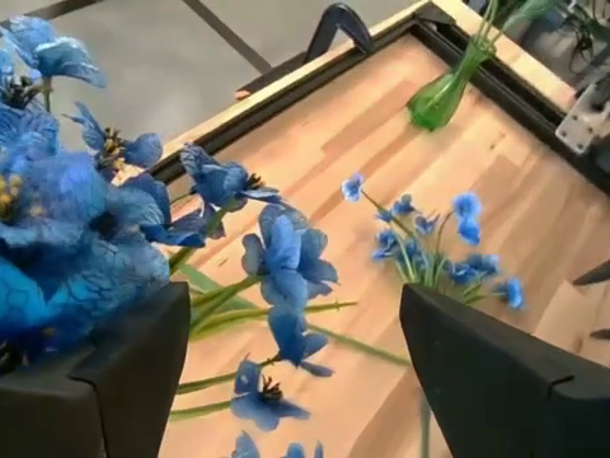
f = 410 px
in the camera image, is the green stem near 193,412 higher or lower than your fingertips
lower
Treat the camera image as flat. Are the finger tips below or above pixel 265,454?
above
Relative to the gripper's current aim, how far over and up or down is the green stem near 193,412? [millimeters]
left 73 mm; down 218 mm
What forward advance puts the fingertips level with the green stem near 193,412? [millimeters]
191 mm
